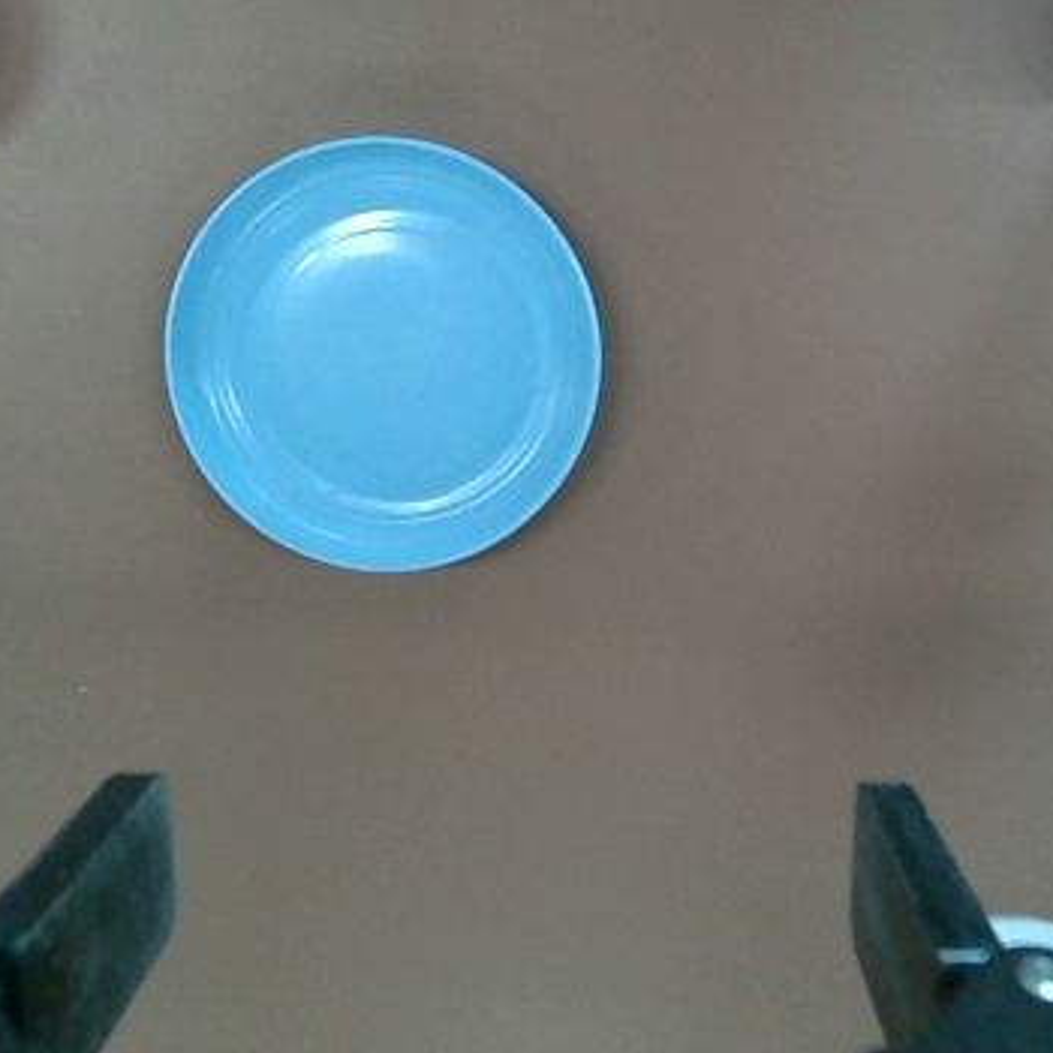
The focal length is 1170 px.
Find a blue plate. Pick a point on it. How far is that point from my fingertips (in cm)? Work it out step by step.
Where the fingertips would meet: pixel (523, 810), depth ≈ 16.4 cm
Blue plate: pixel (386, 353), depth ≈ 54.9 cm
Forward = object depth − fingertip depth = 54.9 − 16.4 = 38.5 cm
Right of the fingertips ≈ -9.0 cm
Down from the fingertips ≈ -7.5 cm
Straight-line distance = √(forward² + right² + down²) = √(38.5² + (-9.0)² + (-7.5)²) = 40.2 cm
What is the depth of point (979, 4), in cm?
52.9
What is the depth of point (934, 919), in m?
0.115
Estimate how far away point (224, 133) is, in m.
0.542
